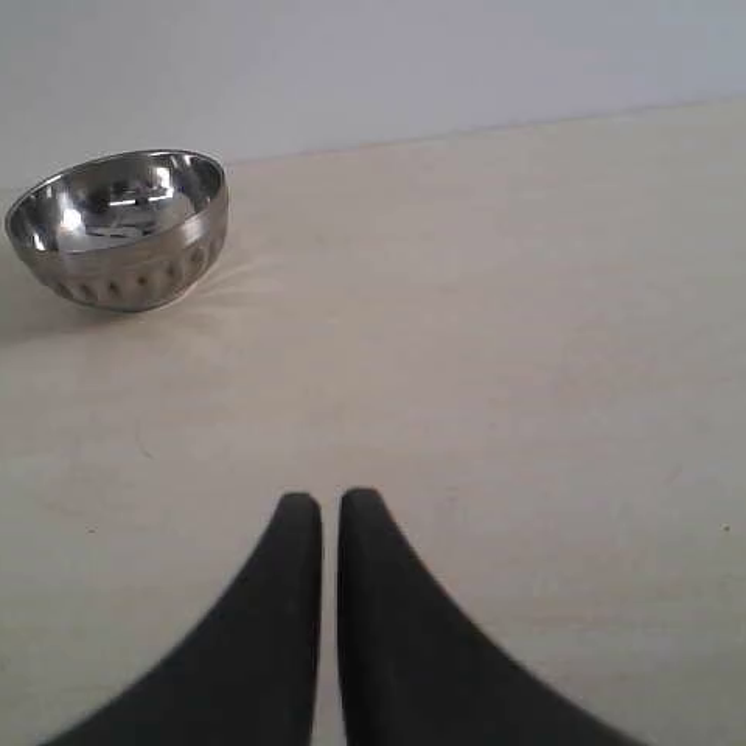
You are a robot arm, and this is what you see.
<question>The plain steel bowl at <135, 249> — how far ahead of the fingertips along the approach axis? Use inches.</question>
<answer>12.4</answer>
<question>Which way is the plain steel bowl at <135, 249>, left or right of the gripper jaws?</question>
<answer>left</answer>
